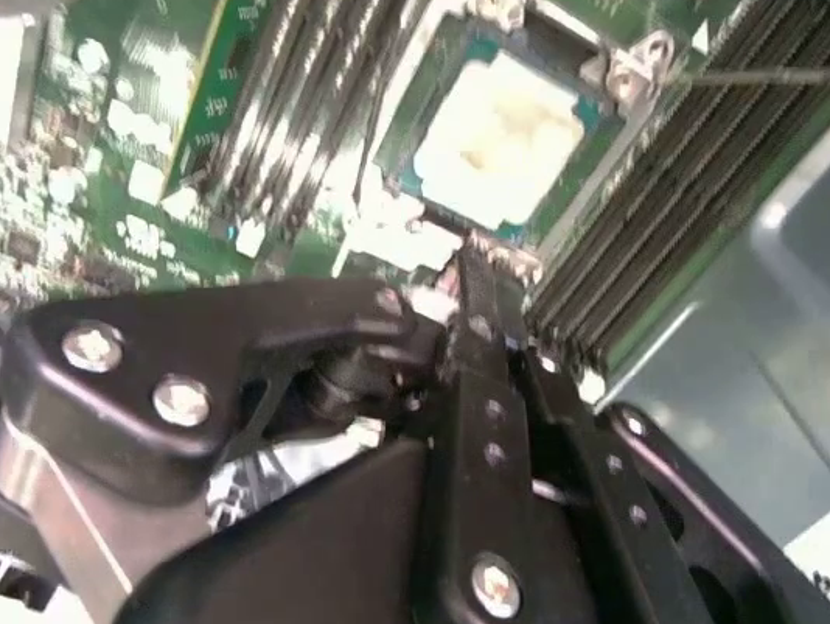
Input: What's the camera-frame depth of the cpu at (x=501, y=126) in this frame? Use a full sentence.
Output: From the viewpoint of this photo, the cpu at (x=501, y=126) is 18.9 cm away.
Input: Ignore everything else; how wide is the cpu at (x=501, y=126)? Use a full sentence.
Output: Side to side, the width of the cpu at (x=501, y=126) is about 4.4 cm.
